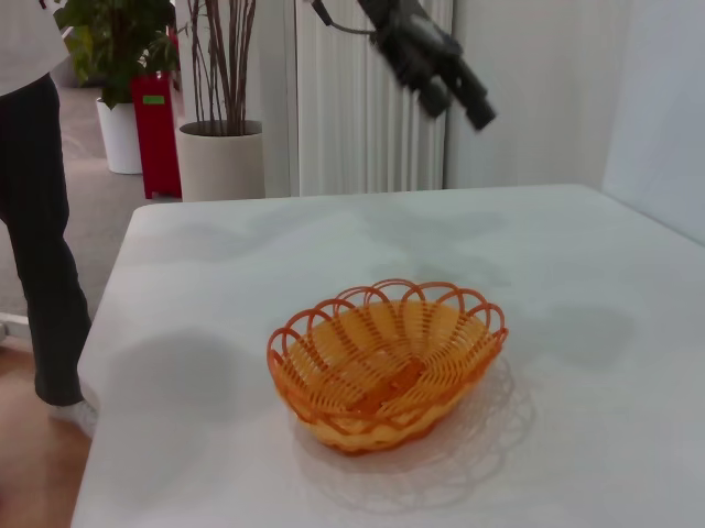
<question>Guess how far point (188, 375) is from the lens. Report lengths in cm. Format: JSON</question>
<answer>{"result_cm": 45.8}</answer>
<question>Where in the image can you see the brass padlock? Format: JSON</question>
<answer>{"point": null}</answer>
<question>Which one is deeper in the image, point (365, 72) or point (32, 131)? Format: JSON</question>
<answer>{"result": "point (365, 72)"}</answer>
<question>Give the pixel coordinates of the basket. Format: JSON</question>
<answer>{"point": [386, 364]}</answer>
